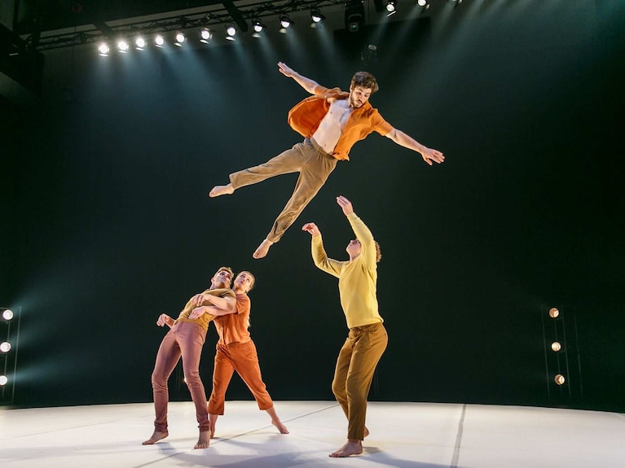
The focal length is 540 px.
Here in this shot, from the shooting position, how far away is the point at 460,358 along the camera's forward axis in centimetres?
687

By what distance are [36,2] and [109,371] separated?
5.54 m

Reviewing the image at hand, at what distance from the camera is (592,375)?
6.08 metres

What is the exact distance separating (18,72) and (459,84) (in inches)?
247

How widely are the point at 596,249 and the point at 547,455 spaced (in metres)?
3.45

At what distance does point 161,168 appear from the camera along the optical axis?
792 centimetres

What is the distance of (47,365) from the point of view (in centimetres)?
739

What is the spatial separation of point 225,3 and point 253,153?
6.64 ft

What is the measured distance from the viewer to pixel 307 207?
24.9 ft

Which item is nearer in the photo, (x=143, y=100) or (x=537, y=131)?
(x=537, y=131)

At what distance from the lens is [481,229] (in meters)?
6.96

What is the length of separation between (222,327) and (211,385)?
360cm

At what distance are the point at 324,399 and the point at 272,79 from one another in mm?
4625

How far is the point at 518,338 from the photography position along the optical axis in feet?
21.8

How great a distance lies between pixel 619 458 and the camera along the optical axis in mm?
3253

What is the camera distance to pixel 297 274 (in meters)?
7.48

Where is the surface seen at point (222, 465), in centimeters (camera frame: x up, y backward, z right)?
(-132, -308, -51)

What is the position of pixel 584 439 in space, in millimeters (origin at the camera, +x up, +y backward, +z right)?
(-1495, -3963, 1973)

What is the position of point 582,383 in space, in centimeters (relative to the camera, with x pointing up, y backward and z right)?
(-170, -618, 305)
